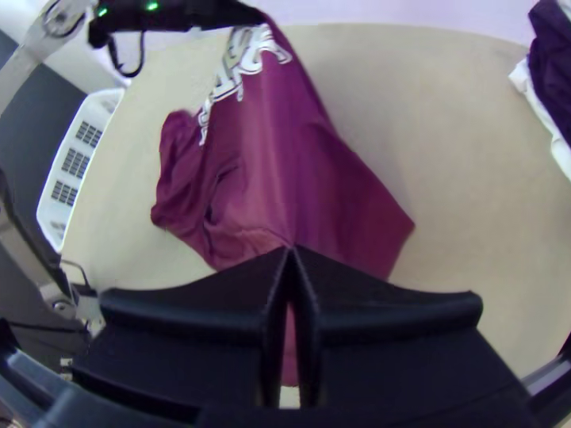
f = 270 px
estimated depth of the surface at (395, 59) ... 13 in
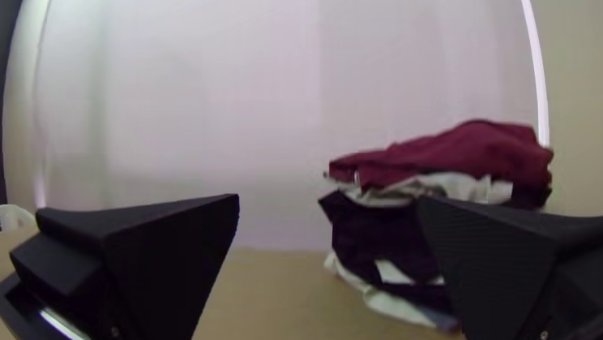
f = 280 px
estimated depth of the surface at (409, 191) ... 13 in
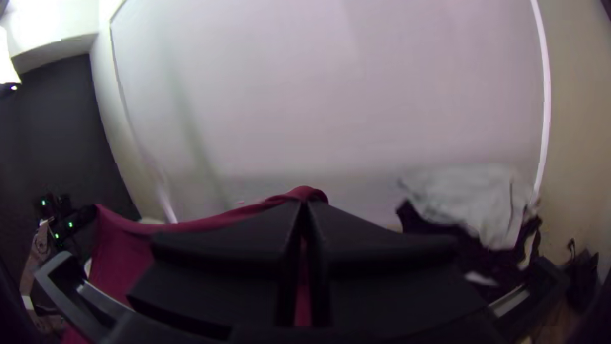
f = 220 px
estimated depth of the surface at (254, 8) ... 23 in
